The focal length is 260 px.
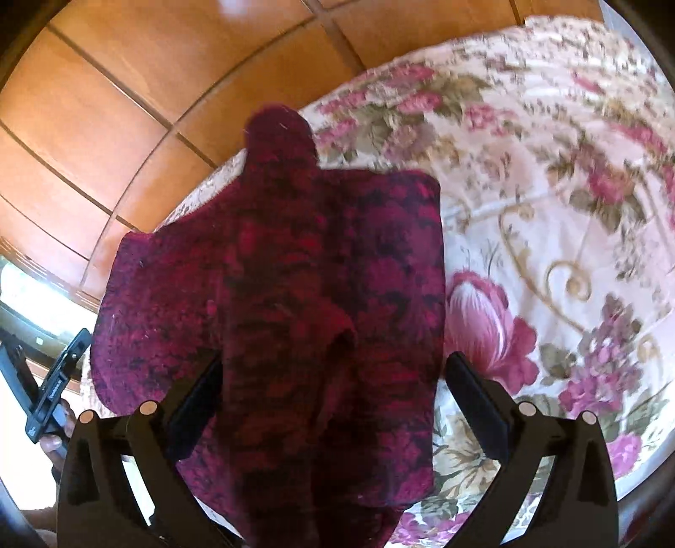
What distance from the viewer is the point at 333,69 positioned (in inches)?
14.66

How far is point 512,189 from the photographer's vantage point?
132mm

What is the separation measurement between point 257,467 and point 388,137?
269 millimetres

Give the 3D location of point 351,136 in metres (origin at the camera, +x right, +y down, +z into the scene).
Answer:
(0.015, -0.162, 0.258)

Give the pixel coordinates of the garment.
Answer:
[338,253]

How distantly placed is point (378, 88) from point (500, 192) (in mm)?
265

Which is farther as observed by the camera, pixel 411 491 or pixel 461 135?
pixel 461 135

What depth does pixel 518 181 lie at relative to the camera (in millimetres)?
132

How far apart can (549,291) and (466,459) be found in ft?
0.294

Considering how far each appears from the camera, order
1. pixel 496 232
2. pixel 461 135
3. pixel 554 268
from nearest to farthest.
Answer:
pixel 554 268 → pixel 496 232 → pixel 461 135

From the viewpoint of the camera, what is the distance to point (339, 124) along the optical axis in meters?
0.284

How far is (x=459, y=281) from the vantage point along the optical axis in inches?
4.96

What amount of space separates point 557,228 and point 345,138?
23.4 cm

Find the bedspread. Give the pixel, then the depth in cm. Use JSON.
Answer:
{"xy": [549, 211], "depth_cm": 11.4}

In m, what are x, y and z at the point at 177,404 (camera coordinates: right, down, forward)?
(-0.051, 0.039, 0.065)

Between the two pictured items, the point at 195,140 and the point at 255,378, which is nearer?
the point at 255,378

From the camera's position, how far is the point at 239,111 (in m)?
0.416

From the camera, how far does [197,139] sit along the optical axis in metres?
0.444

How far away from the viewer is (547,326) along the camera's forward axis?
9.3cm
